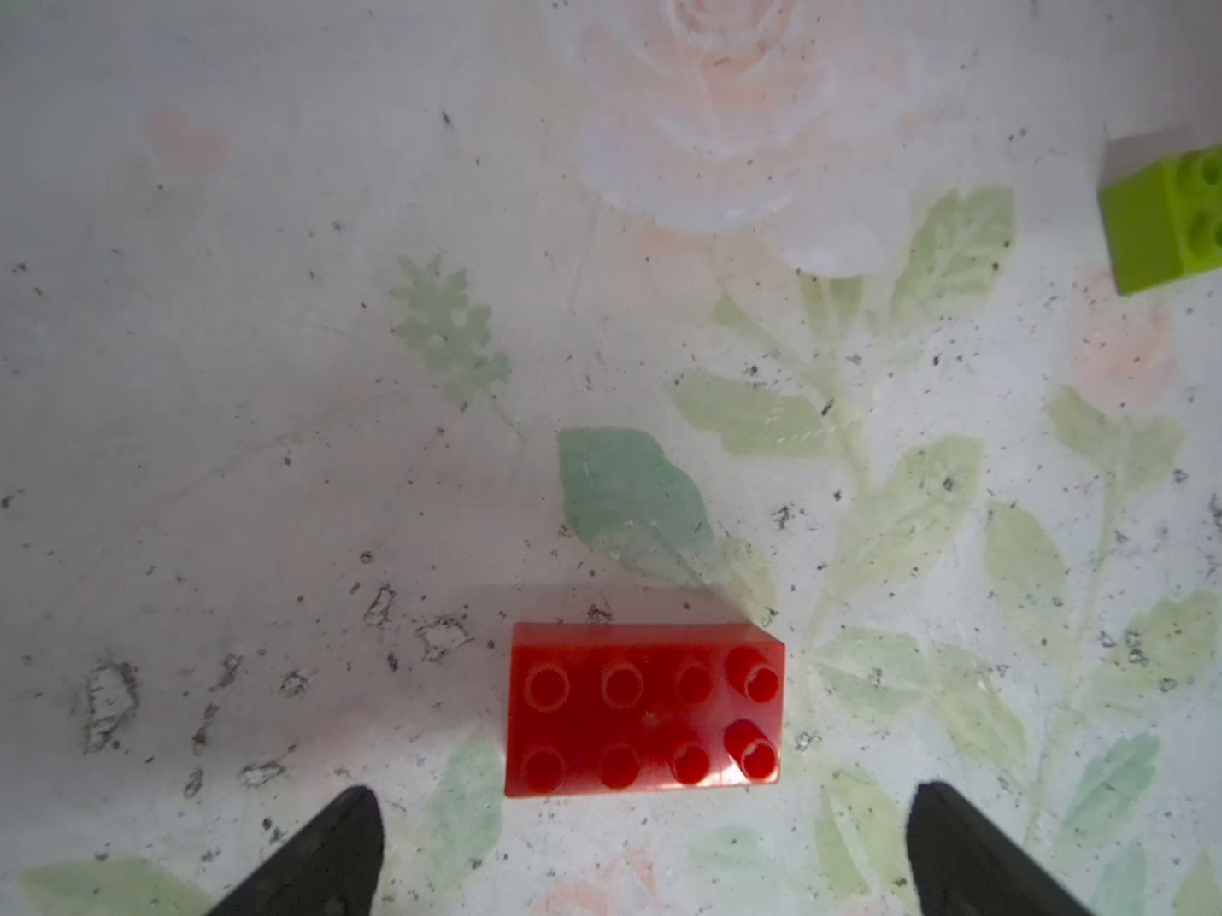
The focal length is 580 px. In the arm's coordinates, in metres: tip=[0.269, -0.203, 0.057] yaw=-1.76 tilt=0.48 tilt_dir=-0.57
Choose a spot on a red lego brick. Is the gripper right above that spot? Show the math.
Red lego brick: pixel (639, 707)
Spot straight below the gripper: (626, 735)
Gap right in the picture ≈ 0.003 m
Gap up in the picture ≈ 0.005 m
Picture right, in the arm's axes = (cos(yaw), sin(yaw)) = (cos(-1.76), sin(-1.76)) = (-0.188, -0.982)
Picture up, in the arm's axes = (-sin(yaw), cos(yaw)) = (0.982, -0.188)
Move = gap right × picture right + gap up × picture up = 0.003 × (-0.188, -0.982) + 0.005 × (0.982, -0.188) = (0.004, -0.004) m
Goal = tip + move = (0.269, -0.203) + (0.004, -0.004) = (0.273, -0.207) m
Distance to move = √(0.004² + (-0.004)²) = 0.006 m
Lined up (within 0.02 m)? 0.006 < 0.02, so yes
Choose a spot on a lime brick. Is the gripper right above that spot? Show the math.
Lime brick: pixel (1186, 222)
Spot straight below the gripper: (626, 735)
Gap right in the picture ≈ 0.161 m
Gap up in the picture ≈ 0.119 m
Picture right, in the arm's axes = (cos(yaw), sin(yaw)) = (cos(-1.76), sin(-1.76)) = (-0.188, -0.982)
Picture up, in the arm's axes = (-sin(yaw), cos(yaw)) = (0.982, -0.188)
Move = gap right × picture right + gap up × picture up = 0.161 × (-0.188, -0.982) + 0.119 × (0.982, -0.188) = (0.087, -0.180) m
Goal = tip + move = (0.269, -0.203) + (0.087, -0.180) = (0.356, -0.383) m
Distance to move = √(0.087² + (-0.180)²) = 0.200 m
Lined up (within 0.02 m)? 0.200 ≥ 0.02, so no
